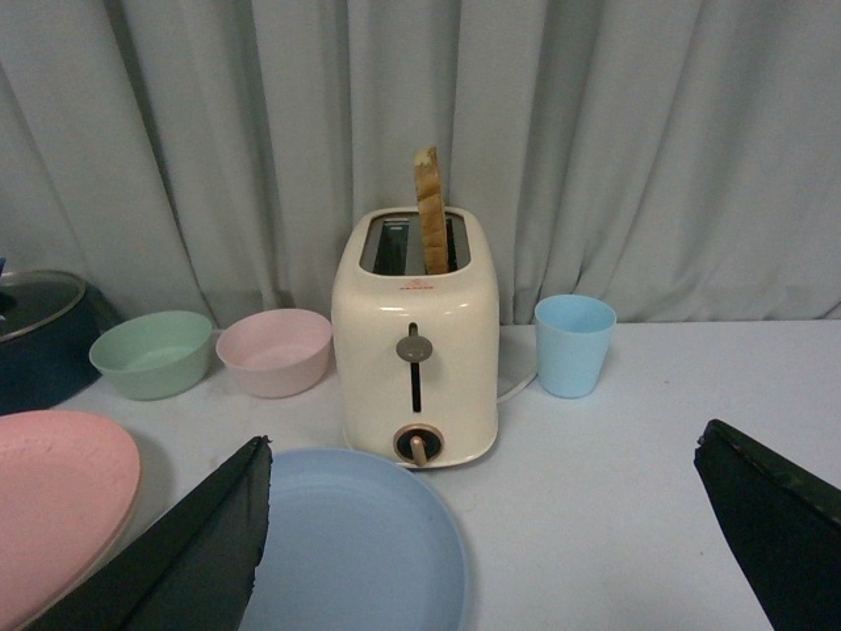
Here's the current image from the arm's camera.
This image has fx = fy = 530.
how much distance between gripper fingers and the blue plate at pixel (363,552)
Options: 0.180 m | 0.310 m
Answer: 0.310 m
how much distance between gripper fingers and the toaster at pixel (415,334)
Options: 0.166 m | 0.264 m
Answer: 0.264 m
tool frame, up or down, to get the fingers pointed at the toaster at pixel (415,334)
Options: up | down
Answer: down
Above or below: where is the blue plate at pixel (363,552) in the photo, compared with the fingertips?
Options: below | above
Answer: below
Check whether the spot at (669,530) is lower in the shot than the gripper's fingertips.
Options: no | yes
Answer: yes
